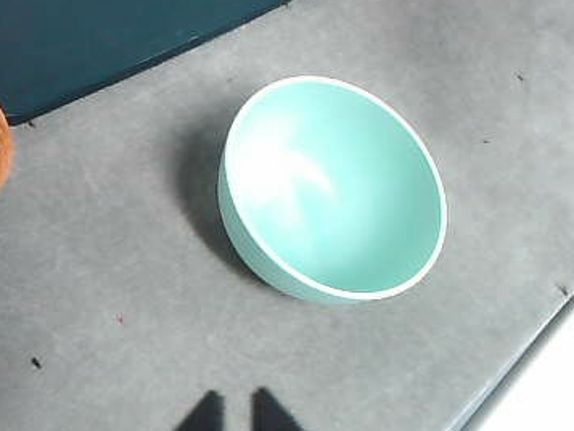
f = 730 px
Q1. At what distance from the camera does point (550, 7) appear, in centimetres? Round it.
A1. The camera is 59 centimetres from point (550, 7).

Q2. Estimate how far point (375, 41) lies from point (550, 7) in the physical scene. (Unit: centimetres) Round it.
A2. Best guess: 18 centimetres.

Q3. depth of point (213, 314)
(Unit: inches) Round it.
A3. That's 14 inches.

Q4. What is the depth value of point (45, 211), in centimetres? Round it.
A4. 35 centimetres, roughly.

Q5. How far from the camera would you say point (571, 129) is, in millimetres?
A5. Around 539 millimetres.

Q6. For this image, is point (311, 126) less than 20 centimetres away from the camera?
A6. No.

